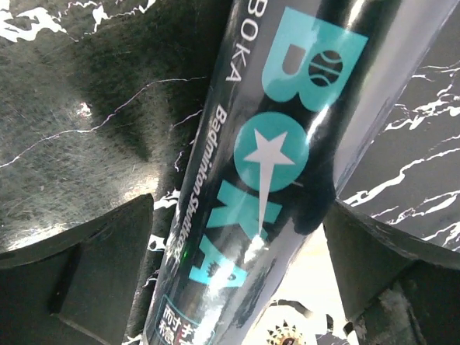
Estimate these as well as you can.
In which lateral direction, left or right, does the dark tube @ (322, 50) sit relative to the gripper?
right
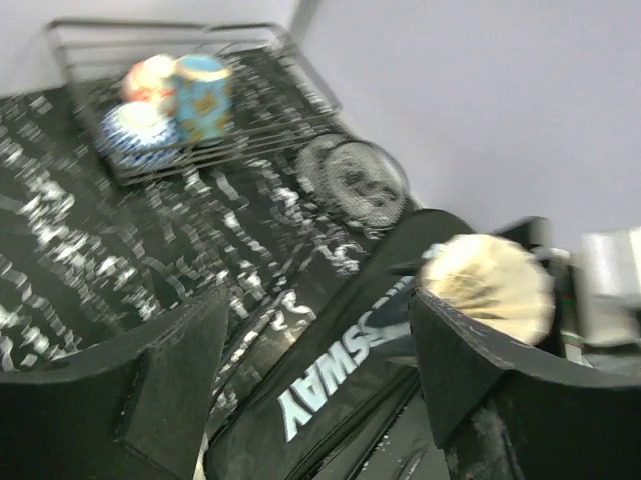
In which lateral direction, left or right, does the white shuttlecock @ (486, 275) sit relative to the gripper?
right
